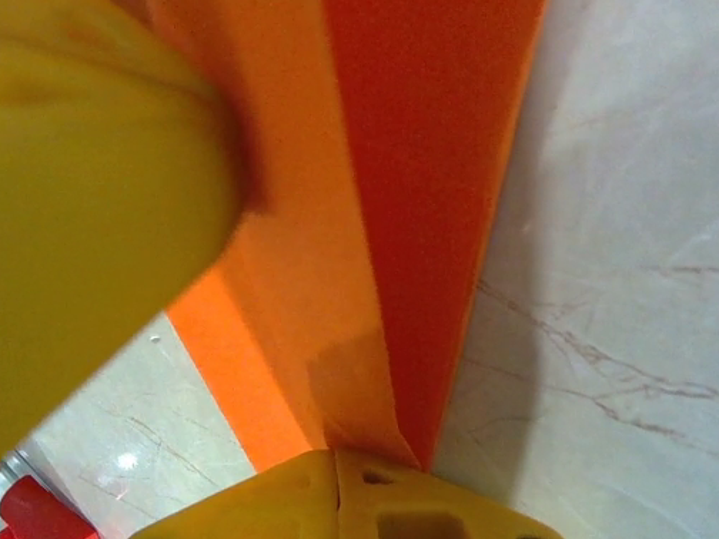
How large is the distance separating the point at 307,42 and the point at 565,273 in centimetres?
3.7

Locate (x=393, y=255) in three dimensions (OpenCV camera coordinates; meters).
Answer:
(0.004, -0.002, 0.068)

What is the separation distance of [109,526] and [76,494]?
0.022m

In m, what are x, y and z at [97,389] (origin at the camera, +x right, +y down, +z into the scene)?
(-0.071, 0.033, 0.149)

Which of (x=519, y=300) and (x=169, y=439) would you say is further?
(x=169, y=439)

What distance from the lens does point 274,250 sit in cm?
7.9

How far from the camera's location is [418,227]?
64 mm

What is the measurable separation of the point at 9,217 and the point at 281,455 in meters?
0.078

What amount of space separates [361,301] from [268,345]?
24mm

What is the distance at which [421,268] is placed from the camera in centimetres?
6.6

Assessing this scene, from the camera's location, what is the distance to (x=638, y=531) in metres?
0.064

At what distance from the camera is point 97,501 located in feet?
0.630

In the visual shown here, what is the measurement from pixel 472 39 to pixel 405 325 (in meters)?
0.034

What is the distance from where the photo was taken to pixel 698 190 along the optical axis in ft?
0.154

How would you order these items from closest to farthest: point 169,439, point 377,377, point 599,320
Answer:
point 599,320, point 377,377, point 169,439

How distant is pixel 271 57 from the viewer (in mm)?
66

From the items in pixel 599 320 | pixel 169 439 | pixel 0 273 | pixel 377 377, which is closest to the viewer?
pixel 0 273

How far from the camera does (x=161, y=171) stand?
4.2 centimetres

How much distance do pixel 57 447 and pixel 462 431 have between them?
17.9 centimetres

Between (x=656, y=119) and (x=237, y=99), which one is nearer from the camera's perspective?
(x=656, y=119)

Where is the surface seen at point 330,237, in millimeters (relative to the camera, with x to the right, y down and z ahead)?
(-4, -4, 72)

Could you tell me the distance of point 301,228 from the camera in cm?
7.4

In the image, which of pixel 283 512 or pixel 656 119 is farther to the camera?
pixel 283 512
